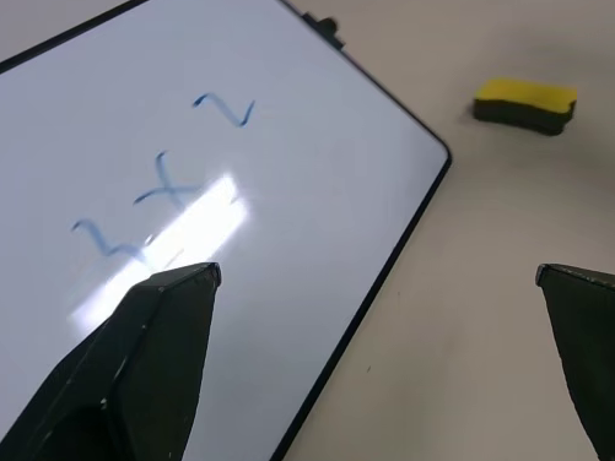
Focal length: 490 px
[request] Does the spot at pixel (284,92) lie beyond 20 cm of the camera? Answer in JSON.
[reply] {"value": true}
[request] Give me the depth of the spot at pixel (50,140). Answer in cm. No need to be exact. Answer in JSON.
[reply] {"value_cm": 22}
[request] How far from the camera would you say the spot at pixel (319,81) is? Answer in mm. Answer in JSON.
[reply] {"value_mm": 303}
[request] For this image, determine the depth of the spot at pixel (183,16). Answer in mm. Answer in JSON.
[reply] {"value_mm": 282}
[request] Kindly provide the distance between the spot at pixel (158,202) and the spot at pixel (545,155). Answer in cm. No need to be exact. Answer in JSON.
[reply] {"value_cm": 25}
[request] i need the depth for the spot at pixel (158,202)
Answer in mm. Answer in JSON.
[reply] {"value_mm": 224}
